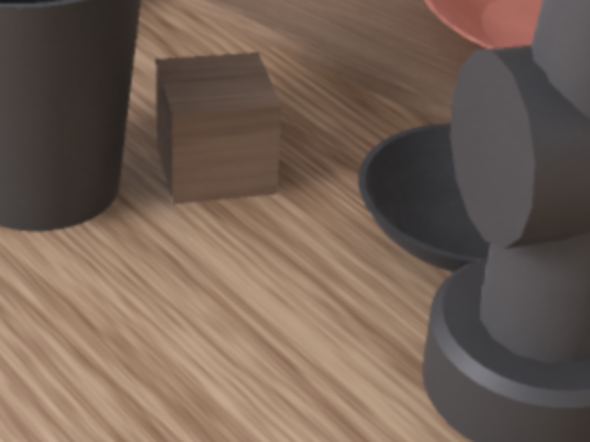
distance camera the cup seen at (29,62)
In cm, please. 46.0
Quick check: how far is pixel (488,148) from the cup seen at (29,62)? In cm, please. 17.8
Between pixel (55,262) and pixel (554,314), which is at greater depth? pixel (55,262)
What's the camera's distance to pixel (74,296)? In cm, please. 48.8
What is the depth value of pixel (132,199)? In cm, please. 54.1
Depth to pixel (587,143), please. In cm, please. 35.8
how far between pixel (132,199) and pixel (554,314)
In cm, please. 21.0
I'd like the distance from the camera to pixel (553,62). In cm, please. 35.7
